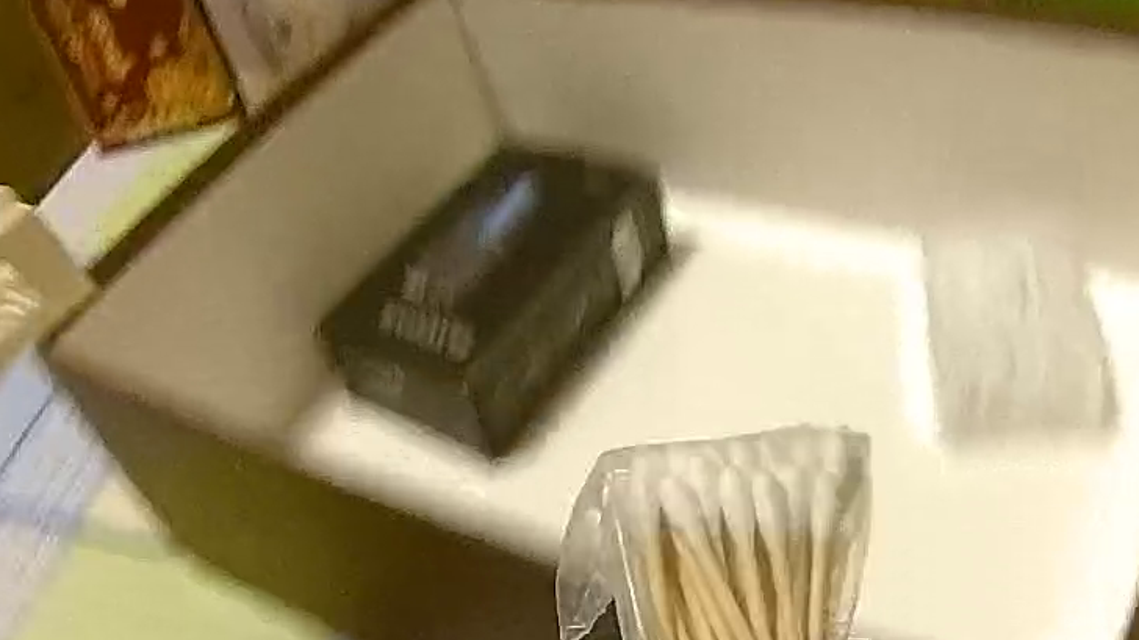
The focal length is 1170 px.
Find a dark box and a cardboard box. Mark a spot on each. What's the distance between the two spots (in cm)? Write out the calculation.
Dark box: pixel (479, 318), depth ~ 41.4 cm
Cardboard box: pixel (809, 135), depth ~ 45.3 cm
Gap across the image ~ 14.2 cm
Depth gap = 45.3 - 41.4 = 3.9 cm
Straight-line distance = sqrt(gap across the image**2 + depth gap**2) = sqrt(14.2**2 + 3.9**2) = 14.7 cm
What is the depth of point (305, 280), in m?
0.448
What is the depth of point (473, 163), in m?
0.528
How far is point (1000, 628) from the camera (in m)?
0.346
